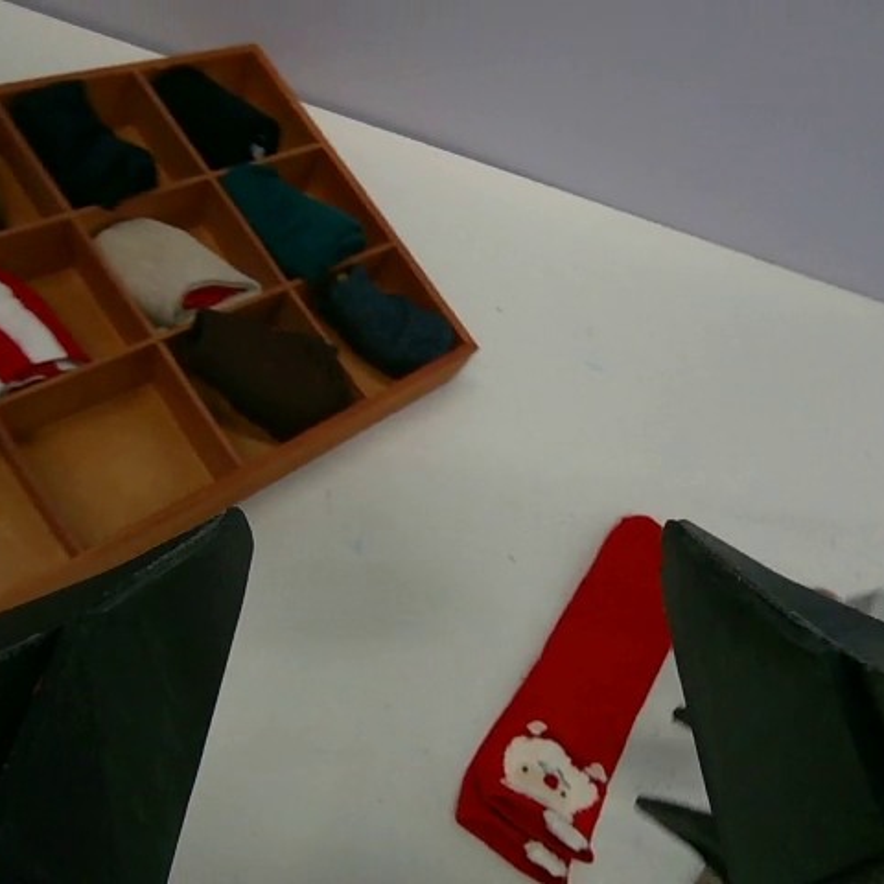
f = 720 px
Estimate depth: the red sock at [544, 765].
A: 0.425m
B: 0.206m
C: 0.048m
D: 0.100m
A
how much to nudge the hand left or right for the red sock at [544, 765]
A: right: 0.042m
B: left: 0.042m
A
